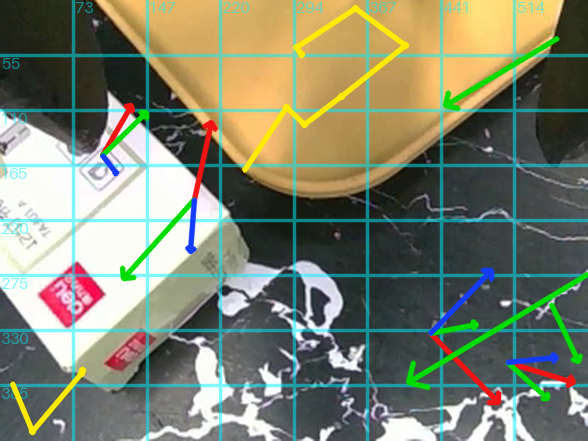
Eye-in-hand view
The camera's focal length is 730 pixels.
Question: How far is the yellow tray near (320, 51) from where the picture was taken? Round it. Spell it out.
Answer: Nine inches

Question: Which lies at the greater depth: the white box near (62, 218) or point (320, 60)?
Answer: Point (320, 60)

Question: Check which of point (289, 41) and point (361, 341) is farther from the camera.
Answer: Point (289, 41)

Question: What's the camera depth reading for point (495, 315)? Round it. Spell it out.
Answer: Eight inches

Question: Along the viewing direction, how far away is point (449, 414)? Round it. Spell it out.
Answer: Eight inches

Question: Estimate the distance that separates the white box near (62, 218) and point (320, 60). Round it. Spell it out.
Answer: Four inches

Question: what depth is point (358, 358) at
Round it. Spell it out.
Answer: Eight inches

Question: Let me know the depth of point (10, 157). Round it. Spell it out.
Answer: Eight inches

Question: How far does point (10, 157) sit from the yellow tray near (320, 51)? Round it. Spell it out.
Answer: Four inches

